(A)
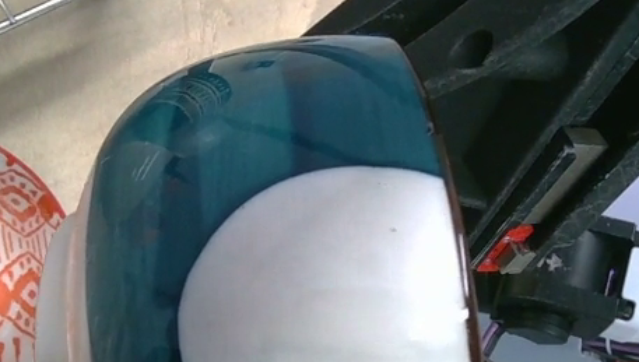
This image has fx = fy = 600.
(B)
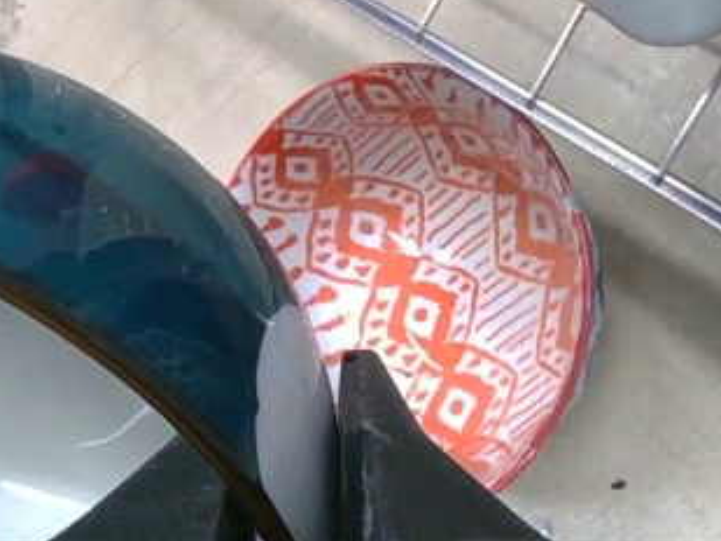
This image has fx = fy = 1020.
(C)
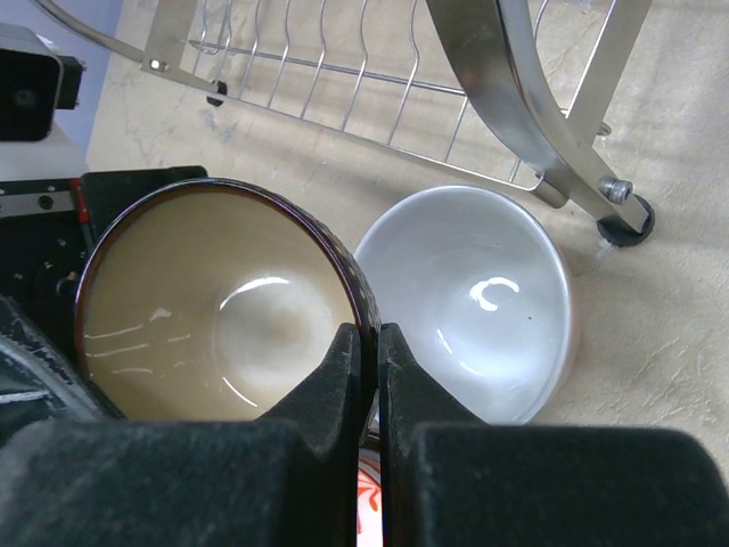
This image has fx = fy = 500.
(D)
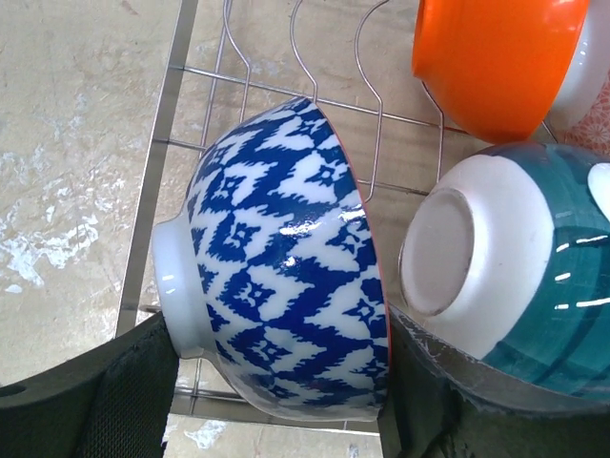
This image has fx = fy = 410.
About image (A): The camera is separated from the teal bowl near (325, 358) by 71mm.
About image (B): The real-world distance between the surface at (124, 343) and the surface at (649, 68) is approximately 217mm.
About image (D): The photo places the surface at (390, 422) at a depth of 111mm.
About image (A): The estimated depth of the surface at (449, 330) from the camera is 73mm.
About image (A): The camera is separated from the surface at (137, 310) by 75mm.
